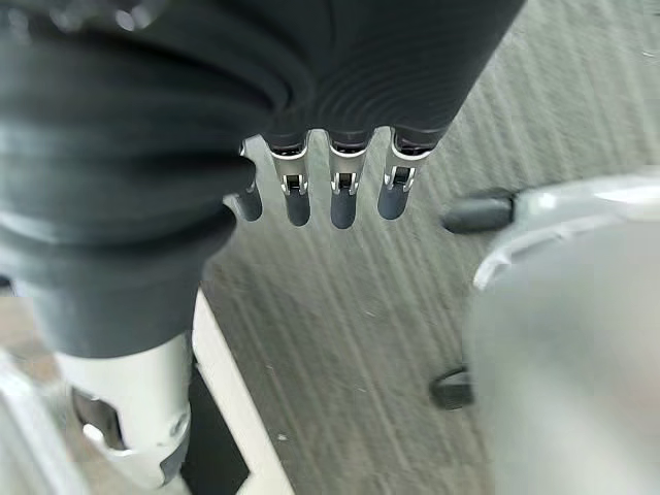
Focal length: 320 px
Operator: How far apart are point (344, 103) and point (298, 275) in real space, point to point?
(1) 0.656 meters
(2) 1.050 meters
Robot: (1)
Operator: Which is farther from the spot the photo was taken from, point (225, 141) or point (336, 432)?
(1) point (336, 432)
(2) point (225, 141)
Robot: (1)
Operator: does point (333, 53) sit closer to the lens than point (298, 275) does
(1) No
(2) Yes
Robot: (2)
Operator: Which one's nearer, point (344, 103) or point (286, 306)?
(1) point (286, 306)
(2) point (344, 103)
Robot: (2)
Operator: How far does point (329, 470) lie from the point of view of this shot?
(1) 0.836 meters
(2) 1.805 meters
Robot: (1)
